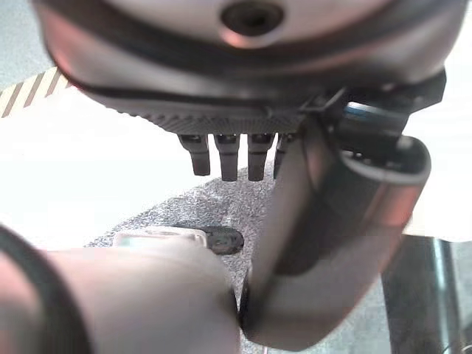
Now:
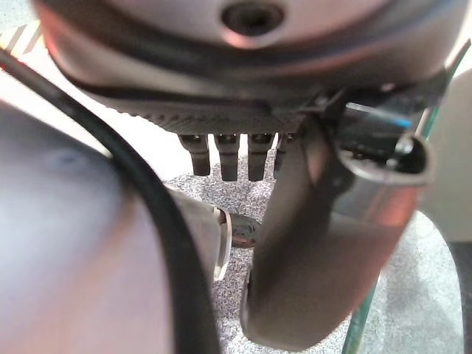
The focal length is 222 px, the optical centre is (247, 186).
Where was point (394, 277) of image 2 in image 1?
hidden
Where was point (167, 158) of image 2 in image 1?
[156, 186]
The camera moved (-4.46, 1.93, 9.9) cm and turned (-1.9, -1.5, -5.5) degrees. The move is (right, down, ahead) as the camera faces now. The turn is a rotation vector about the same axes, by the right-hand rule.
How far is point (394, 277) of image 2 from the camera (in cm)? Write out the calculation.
Same point in image 1: hidden, so can't triangulate
Depth by eye ≈ 52.4 cm
